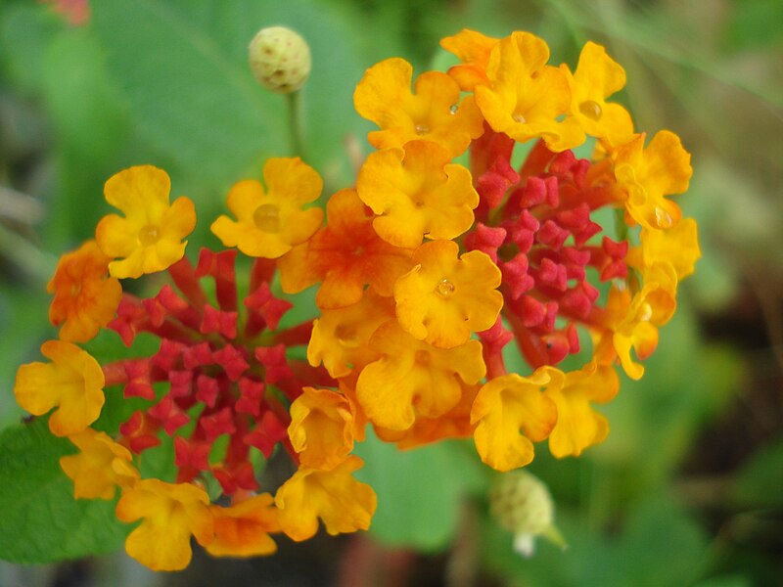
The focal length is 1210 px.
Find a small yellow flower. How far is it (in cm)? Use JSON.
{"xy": [416, 108], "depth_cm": 9.7}
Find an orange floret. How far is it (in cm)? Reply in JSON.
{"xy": [344, 256], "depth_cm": 9.3}
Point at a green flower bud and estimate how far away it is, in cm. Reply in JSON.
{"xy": [524, 510], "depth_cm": 11.4}
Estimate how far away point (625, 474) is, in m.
0.166
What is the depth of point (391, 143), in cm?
9.4
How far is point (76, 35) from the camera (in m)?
0.148
